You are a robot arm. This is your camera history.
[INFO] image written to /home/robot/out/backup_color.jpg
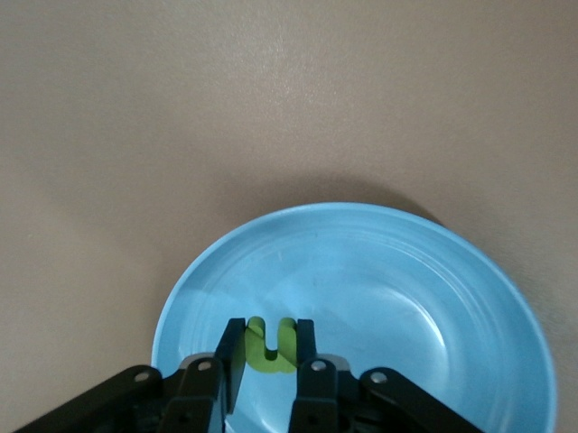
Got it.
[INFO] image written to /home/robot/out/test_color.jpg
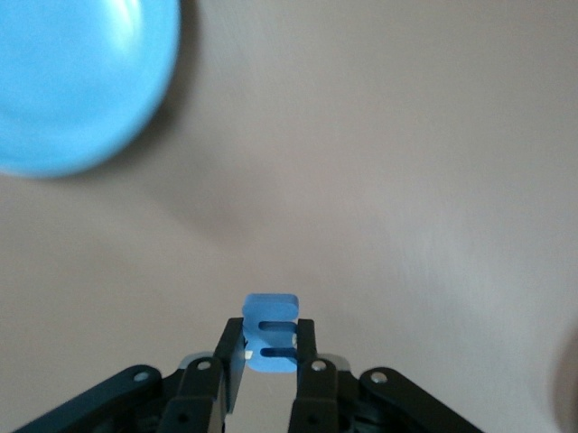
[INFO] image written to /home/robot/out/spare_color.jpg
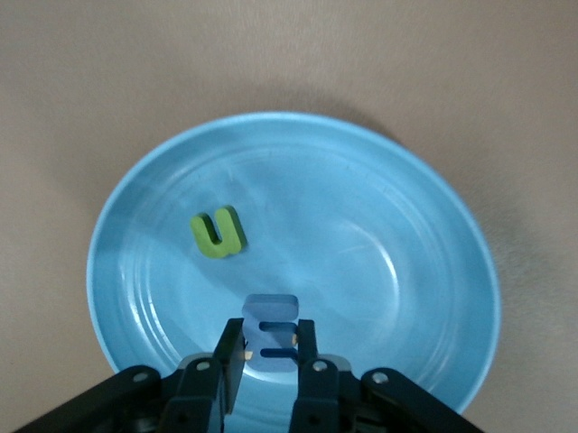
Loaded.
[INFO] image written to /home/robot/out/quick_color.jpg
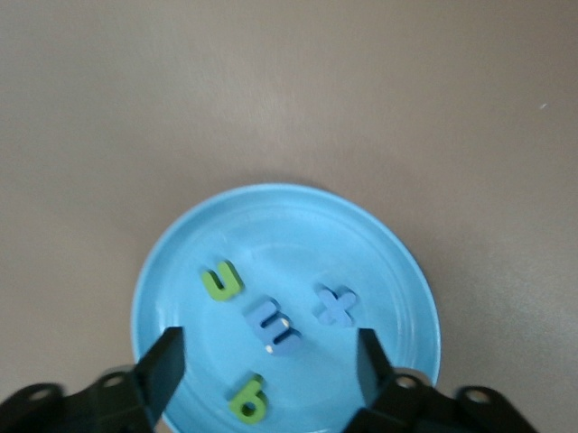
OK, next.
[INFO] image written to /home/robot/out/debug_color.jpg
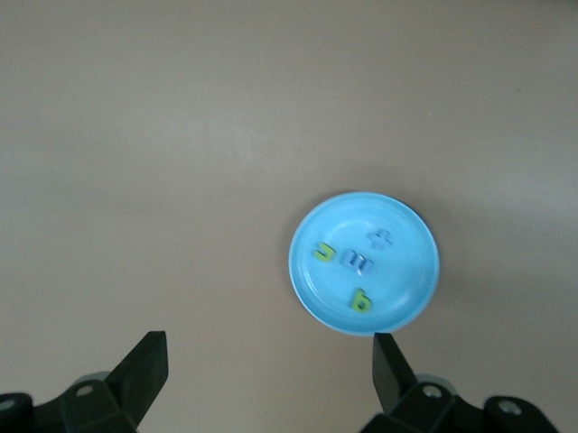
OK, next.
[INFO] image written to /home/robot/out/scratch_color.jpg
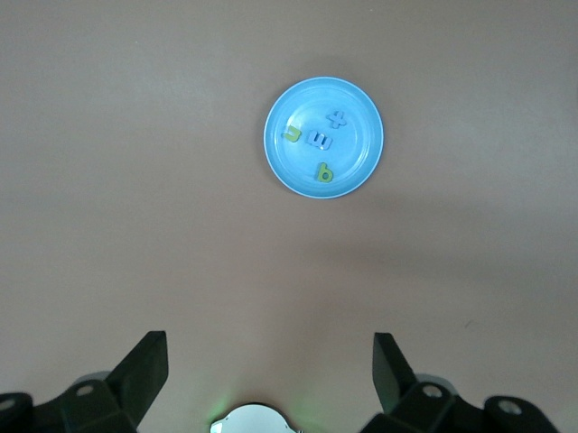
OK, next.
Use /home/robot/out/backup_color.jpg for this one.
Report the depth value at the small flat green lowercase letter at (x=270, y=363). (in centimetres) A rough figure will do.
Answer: 15
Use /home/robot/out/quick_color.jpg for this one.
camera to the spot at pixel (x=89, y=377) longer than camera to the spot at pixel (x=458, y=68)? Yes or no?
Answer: yes
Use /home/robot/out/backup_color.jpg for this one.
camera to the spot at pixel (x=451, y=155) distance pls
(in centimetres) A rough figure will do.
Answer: 17
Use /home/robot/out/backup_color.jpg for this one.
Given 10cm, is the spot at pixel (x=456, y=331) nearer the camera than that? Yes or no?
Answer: no
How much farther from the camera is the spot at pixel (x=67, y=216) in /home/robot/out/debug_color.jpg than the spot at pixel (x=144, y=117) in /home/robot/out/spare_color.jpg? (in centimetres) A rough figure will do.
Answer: 39
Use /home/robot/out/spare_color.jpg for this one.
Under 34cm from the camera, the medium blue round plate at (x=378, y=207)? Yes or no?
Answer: yes
